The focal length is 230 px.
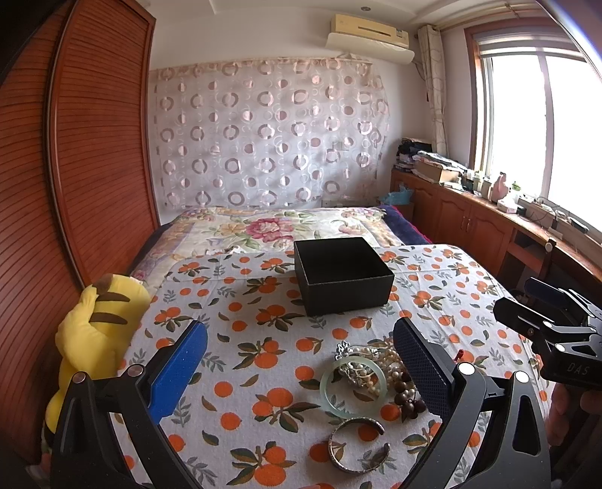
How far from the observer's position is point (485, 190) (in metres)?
1.316

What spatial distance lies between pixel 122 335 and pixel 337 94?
2.313 m

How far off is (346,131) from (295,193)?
31.70 inches

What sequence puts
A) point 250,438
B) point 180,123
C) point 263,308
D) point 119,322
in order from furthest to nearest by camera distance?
point 180,123
point 119,322
point 263,308
point 250,438

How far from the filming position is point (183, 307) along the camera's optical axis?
12.85 inches

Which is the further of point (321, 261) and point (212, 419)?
point (321, 261)

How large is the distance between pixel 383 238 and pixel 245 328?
1054 mm

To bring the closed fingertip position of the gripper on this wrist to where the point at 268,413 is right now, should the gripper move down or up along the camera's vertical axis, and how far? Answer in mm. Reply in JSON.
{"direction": "down", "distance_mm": 125}

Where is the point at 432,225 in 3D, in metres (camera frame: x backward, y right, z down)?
(-1.678, 1.093, -0.253)

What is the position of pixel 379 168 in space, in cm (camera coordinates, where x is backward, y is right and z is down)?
(-217.5, 81.1, -90.3)

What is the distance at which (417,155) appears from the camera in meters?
1.797

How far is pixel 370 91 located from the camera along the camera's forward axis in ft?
5.802

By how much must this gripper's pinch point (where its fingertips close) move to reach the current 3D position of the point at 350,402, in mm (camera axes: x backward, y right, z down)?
(-73, 53, 120)

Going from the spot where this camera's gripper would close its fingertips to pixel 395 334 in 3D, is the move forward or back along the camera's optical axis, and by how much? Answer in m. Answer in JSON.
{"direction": "back", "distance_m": 0.023}

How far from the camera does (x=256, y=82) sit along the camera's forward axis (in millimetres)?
1634

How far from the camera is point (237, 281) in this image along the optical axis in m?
0.393

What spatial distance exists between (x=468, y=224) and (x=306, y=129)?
5.234 ft

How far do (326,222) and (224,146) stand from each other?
1297mm

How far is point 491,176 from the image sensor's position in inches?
55.04

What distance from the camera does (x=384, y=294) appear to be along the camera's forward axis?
1.056ft

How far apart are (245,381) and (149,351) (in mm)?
145

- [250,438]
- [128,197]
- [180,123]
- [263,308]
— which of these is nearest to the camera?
[250,438]

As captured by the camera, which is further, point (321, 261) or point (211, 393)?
point (321, 261)

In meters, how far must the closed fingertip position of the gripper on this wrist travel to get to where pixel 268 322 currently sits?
0.194

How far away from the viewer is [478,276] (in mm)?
391

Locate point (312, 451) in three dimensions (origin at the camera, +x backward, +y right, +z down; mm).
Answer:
(-156, 11, 181)

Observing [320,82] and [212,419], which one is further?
[320,82]
